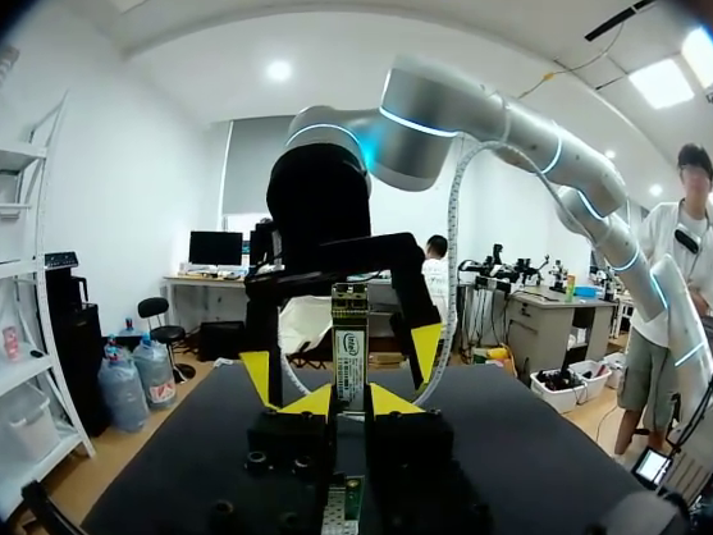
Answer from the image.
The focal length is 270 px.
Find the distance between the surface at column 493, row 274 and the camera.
1.96 m
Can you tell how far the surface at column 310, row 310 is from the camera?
1.92 m
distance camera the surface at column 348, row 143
0.26 m
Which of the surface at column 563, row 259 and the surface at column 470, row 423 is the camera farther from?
the surface at column 563, row 259
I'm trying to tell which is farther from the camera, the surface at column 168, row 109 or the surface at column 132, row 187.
the surface at column 168, row 109
